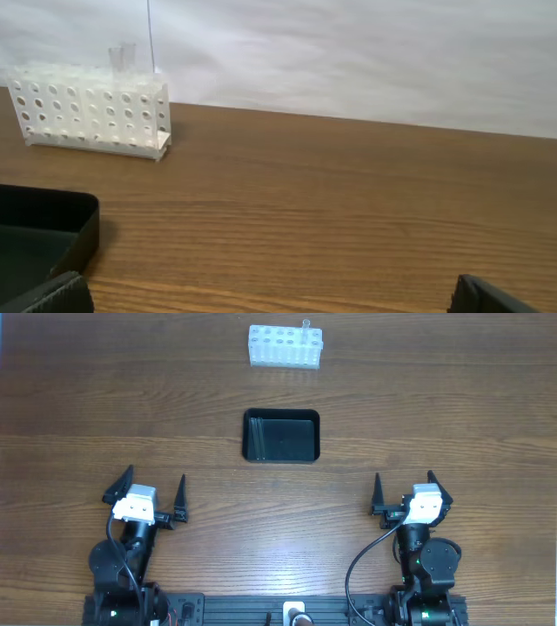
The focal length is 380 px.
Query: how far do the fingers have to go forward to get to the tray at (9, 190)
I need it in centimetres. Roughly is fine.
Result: 21 centimetres.
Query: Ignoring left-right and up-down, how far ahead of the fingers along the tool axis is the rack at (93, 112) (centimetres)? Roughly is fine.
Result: 35 centimetres.
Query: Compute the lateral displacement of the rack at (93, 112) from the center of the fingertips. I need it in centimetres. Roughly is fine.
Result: Left 22 centimetres.
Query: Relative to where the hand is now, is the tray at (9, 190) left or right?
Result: Left.
